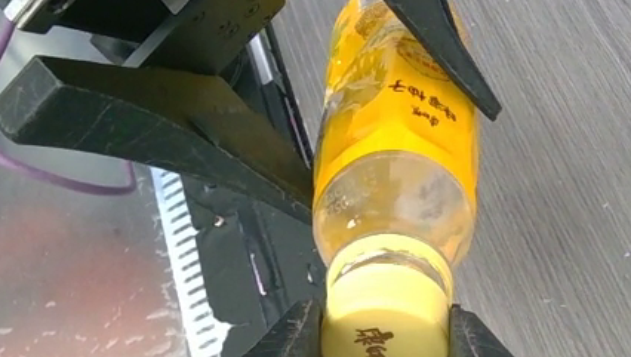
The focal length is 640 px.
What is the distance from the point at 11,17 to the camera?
0.167 meters

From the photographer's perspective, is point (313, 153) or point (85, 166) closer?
point (313, 153)

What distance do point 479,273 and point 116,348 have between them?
0.962ft

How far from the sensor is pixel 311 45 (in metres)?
0.538

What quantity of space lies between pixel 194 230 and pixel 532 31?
0.296m

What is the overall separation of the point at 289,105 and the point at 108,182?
0.176m

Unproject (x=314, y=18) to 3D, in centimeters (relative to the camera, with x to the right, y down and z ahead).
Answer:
(0.2, -13.0, 54.6)

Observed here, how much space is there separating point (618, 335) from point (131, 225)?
0.389 m

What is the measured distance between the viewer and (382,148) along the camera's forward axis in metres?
0.174

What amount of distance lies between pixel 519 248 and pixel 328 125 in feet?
0.791

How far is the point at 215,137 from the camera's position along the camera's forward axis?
200 mm

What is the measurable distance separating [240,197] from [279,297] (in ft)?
0.292

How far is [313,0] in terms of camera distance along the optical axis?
55.4 cm

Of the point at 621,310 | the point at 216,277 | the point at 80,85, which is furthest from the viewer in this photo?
the point at 216,277

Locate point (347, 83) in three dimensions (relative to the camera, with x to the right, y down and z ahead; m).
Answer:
(0.011, -0.031, 0.214)

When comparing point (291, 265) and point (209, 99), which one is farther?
point (291, 265)

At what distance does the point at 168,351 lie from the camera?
0.492 m

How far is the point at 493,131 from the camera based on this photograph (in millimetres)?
438

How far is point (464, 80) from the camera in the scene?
20.2cm

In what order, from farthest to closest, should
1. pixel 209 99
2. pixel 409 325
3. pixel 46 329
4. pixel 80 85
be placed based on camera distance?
pixel 46 329
pixel 209 99
pixel 80 85
pixel 409 325

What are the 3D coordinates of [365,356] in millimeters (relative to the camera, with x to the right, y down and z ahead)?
(11, 39, 138)

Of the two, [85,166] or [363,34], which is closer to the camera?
[363,34]

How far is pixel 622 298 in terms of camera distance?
1.181ft
